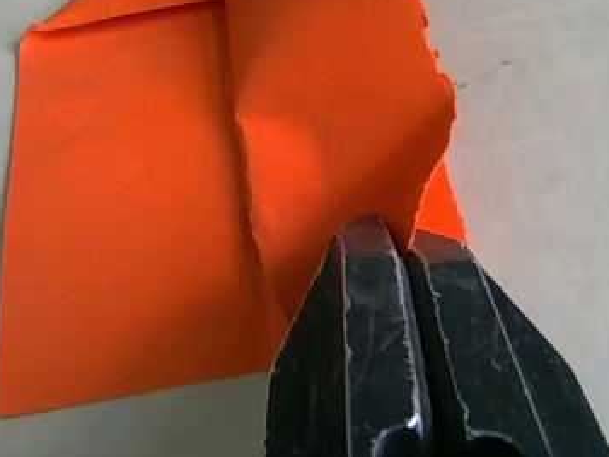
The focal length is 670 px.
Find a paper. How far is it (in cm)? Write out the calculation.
Position in the image: (239, 94)
Endpoints: (9, 179), (424, 31)
Span in pixels = sqrt((424 - 9)**2 + (179 - 31)**2) = 441 px
True span ~ 7.6 cm
Distance from the camera = focal length * true span / span in pixels = 670 * 7.6 / 441 = 11.5 cm
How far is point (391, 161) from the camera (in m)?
0.104
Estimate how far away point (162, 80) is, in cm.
12.3
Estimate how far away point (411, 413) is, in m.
0.058
